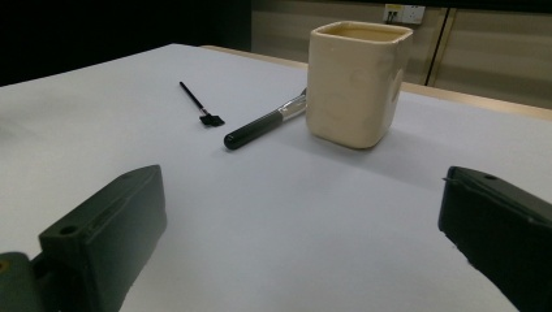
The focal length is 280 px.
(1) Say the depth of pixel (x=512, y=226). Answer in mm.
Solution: 60
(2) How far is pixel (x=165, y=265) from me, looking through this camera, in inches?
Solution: 7.3
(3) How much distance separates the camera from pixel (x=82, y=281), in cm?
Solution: 5.7
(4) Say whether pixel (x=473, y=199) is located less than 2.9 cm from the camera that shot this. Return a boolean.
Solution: False
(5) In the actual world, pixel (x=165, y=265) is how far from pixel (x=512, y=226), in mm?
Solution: 186
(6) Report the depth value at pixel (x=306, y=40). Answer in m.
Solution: 1.622
